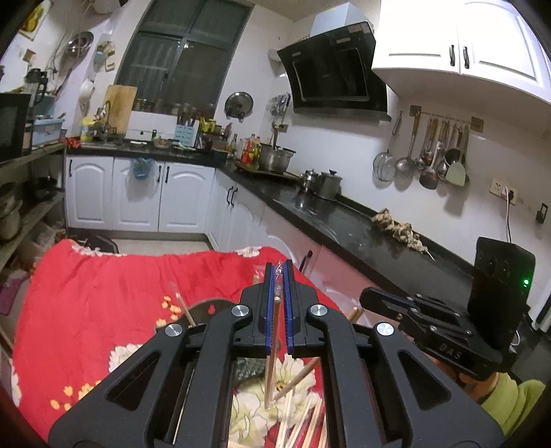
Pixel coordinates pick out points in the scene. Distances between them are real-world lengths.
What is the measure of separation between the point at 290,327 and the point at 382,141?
1.238 metres

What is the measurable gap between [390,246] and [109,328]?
2.849 feet

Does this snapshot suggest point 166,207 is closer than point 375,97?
No

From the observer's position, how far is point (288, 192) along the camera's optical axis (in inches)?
43.53

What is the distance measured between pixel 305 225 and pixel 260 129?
1760mm

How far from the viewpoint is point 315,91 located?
130.2 cm

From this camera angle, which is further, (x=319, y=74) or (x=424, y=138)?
(x=319, y=74)

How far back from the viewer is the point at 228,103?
187.9 cm

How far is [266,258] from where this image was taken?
0.704m

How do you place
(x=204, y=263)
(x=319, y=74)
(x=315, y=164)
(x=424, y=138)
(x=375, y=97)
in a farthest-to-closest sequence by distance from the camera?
(x=315, y=164)
(x=319, y=74)
(x=375, y=97)
(x=424, y=138)
(x=204, y=263)

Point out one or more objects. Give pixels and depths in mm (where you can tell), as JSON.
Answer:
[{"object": "red floral cloth", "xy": [103, 299], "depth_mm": 322}, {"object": "clear plastic sleeve", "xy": [270, 372]}, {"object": "yellow-green sleeve", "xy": [509, 399]}, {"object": "black countertop", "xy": [344, 220]}]

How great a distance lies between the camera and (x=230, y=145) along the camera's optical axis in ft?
6.411

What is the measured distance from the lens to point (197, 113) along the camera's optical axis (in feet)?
5.968

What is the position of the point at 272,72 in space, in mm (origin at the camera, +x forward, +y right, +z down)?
(1955, -29, -1637)

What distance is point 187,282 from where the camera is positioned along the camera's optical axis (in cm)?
48.7

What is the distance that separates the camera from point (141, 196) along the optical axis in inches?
53.96

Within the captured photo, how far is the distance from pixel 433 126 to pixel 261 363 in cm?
117.3

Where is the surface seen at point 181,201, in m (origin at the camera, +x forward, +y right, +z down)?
(1.562, -0.739, -0.142)
